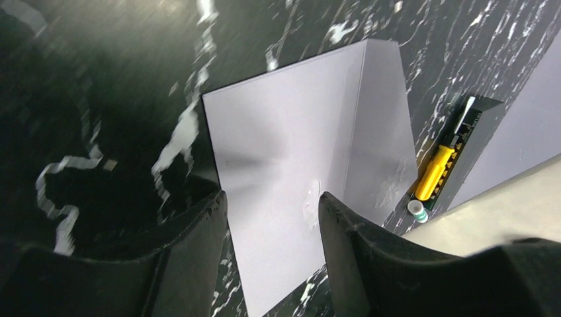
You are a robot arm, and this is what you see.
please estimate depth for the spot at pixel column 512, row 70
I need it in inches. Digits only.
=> 18.0
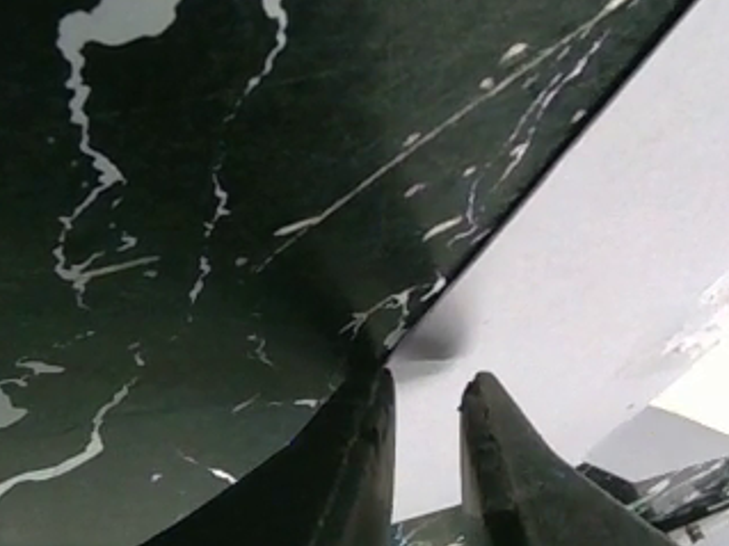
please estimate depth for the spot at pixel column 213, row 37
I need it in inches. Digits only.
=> 2.9
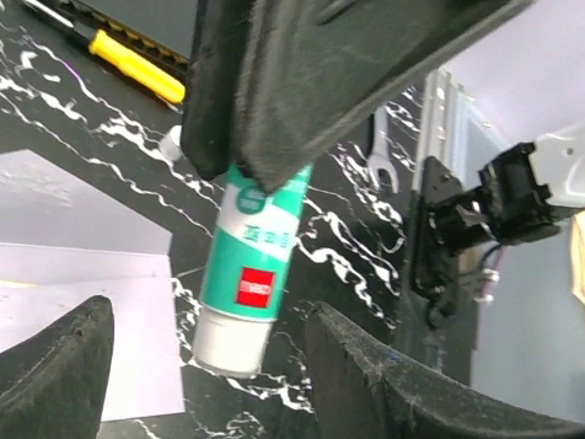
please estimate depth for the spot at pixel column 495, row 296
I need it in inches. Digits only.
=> 27.2
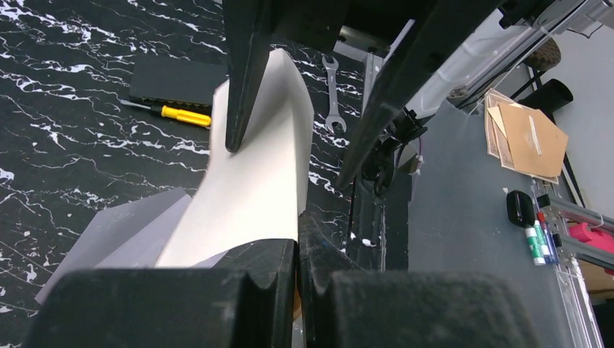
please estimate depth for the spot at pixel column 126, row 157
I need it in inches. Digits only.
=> 19.3
